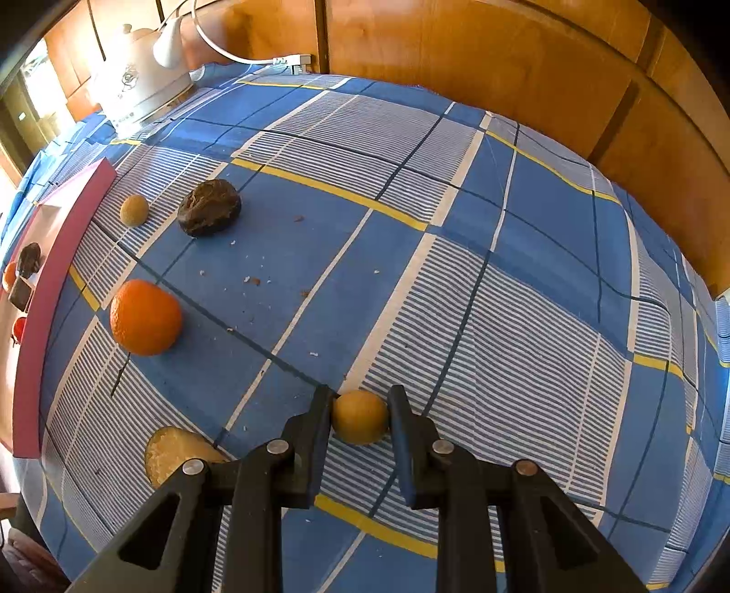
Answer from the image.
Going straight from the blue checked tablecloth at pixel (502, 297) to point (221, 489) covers 15.8 cm.
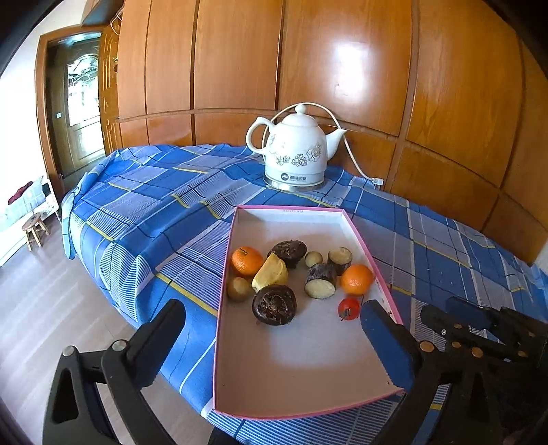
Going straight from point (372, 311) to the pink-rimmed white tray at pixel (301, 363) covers 12.0 cm.
